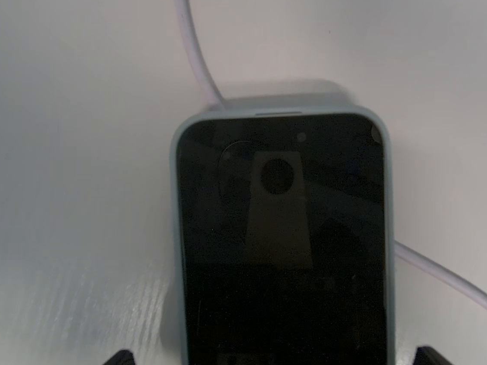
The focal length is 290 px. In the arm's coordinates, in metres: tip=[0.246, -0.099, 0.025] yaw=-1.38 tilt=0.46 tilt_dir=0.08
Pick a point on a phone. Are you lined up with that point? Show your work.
Phone: pixel (282, 190)
Spot straight below the gripper: (274, 352)
Offset right in the image ≈ 0.002 m
Offset up in the image ≈ 0.049 m
Image right, in the arm's axes = (cos(yaw), sin(yaw)) = (cos(-1.38), sin(-1.38)) = (0.190, -0.982)
Image up, in the arm's axes = (-sin(yaw), cos(yaw)) = (0.982, 0.190)
Move = offset right × image right + offset up × image up = 0.002 × (0.190, -0.982) + 0.049 × (0.982, 0.190) = (0.048, 0.007) m
New position = tip + move = (0.246, -0.099) + (0.048, 0.007) = (0.294, -0.092) m
Length of the move = √(0.048² + 0.007²) = 0.049 m
Lined up (within 0.02 m)? 0.049 ≥ 0.02, so no
